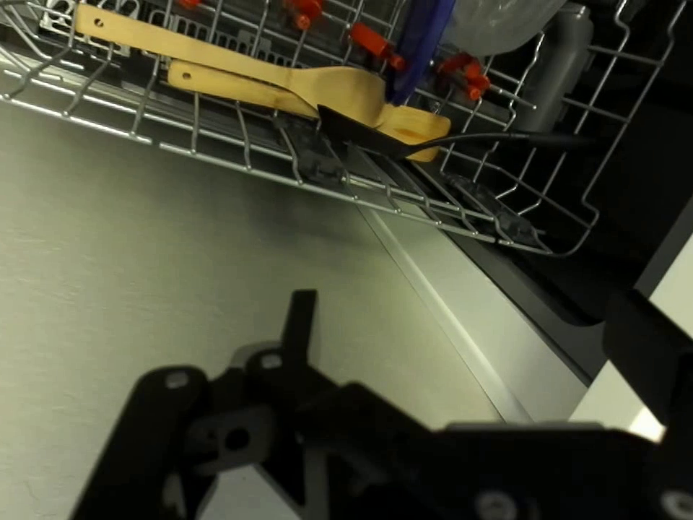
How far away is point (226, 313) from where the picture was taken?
46.2cm

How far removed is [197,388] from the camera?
107mm

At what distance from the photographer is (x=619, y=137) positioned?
50.0 centimetres

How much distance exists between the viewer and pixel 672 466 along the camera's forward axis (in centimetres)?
7.5

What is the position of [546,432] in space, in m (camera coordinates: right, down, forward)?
(0.037, 0.032, 0.095)

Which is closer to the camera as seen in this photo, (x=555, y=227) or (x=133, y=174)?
(x=555, y=227)

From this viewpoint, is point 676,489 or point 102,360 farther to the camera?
point 102,360

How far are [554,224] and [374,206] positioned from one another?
0.735ft

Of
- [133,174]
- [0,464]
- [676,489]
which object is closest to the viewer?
[676,489]

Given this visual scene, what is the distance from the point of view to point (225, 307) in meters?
0.471

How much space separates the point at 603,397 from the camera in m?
0.340

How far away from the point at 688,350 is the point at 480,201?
45.8cm

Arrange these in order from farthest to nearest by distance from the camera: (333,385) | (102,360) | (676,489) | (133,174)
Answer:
(133,174) > (102,360) > (333,385) > (676,489)

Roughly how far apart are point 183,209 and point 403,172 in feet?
0.823

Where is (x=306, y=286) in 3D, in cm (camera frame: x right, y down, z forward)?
(-4.2, 2.8, 56.0)

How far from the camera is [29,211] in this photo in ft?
1.562

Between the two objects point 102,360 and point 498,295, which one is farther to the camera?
point 498,295

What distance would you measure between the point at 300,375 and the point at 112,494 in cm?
4.1

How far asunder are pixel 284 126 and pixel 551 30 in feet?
1.011

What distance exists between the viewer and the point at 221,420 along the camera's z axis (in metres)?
0.112

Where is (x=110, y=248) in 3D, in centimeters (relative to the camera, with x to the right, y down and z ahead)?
(-20.8, -1.0, 47.6)

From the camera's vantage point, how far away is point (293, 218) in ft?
2.316

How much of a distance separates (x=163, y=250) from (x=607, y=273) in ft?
1.354
